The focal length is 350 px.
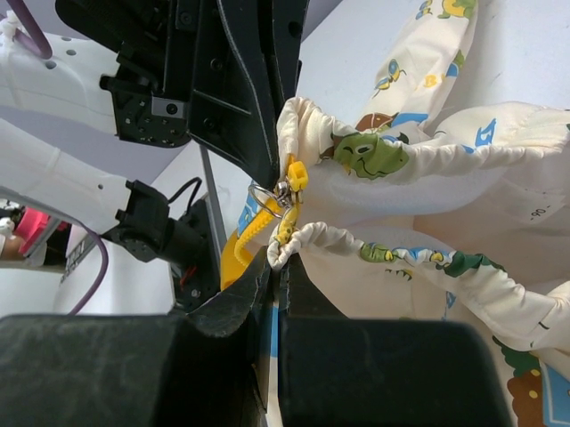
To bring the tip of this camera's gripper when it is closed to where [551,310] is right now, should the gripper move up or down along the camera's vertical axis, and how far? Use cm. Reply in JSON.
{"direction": "down", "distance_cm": 3.0}

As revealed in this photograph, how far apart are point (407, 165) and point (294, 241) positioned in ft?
0.19

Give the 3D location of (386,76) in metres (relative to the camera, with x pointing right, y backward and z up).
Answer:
(0.100, -0.371, 0.144)

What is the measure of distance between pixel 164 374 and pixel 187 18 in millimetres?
180

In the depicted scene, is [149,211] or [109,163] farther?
[109,163]

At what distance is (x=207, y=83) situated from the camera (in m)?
0.17

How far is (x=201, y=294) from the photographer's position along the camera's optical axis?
488 mm

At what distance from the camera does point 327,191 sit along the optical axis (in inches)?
6.38

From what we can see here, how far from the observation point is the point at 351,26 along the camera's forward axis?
0.56m

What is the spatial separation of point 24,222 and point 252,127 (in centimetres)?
140.0

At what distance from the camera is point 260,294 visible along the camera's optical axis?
0.305ft

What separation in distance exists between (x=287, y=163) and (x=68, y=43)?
24.9cm

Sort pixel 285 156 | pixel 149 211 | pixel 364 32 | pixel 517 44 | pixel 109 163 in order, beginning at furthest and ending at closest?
1. pixel 109 163
2. pixel 364 32
3. pixel 149 211
4. pixel 517 44
5. pixel 285 156

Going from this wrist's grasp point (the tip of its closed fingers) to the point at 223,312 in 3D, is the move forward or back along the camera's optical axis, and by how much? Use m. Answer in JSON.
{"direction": "back", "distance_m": 0.070}

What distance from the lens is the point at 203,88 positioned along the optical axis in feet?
0.57

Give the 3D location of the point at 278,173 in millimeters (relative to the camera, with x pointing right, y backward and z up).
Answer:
(-6, -141, 16)

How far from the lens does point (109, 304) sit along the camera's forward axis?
2.277 feet

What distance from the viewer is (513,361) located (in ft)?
0.73

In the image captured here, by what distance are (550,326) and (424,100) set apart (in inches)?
9.10

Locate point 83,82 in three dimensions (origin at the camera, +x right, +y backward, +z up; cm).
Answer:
(-16.1, -26.8, 10.0)

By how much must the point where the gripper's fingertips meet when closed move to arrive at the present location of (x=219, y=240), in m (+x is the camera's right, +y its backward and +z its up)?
(-0.103, -0.374, -0.024)

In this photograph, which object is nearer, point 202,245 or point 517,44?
point 517,44

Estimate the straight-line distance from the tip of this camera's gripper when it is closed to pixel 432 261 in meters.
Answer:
0.07

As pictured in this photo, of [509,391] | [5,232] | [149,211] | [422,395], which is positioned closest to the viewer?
[422,395]

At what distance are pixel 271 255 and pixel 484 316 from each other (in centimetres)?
12.4

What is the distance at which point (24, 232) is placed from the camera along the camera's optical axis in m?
1.22

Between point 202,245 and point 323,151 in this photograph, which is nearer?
point 323,151
